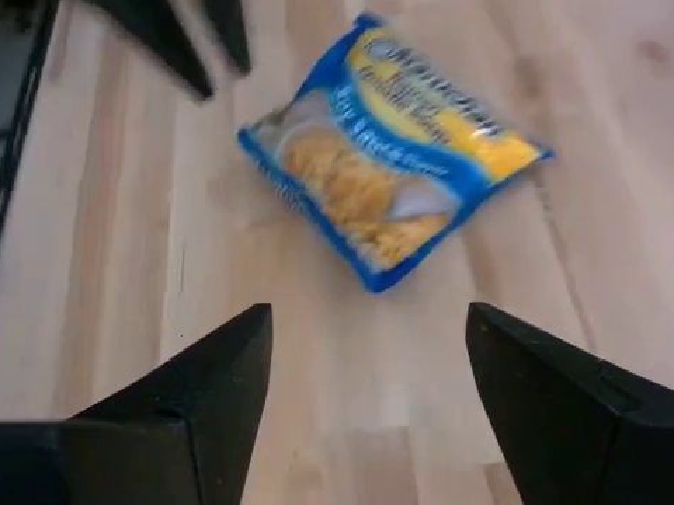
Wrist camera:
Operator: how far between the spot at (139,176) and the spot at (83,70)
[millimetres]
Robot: 149 millimetres
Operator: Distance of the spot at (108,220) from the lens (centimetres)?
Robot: 32 centimetres
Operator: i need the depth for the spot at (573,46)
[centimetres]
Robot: 27 centimetres
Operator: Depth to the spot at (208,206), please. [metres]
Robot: 0.30 metres
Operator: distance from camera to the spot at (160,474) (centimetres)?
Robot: 5 centimetres
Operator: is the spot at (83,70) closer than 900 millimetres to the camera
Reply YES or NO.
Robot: YES
